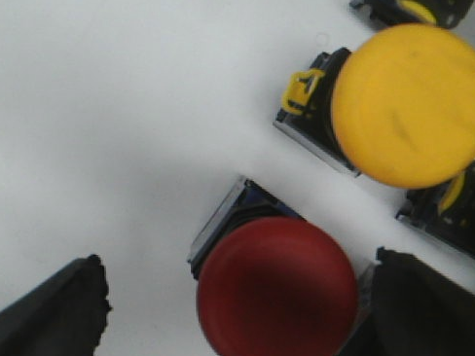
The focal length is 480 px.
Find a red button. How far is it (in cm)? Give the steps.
Pixel: (278, 288)
Opposite edges: (198, 298), (356, 298)
Size in the image = 356 - 198 = 158 px
Actual size ≈ 3.7 cm
Distance from the camera = focal length × actual size / size in the image = 480 × 3.7 / 158 = 11.2 cm
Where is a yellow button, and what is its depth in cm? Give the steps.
Pixel: (412, 100)
Opposite edges: (374, 177), (452, 33)
Size in the image = √((452 - 374)² + (177 - 33)²) = 164 px
Actual size ≈ 3.7 cm
Distance from the camera = focal length × actual size / size in the image = 480 × 3.7 / 164 = 10.8 cm
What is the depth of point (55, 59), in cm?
17.3
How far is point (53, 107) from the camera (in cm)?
17.5
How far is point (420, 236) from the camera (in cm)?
19.3
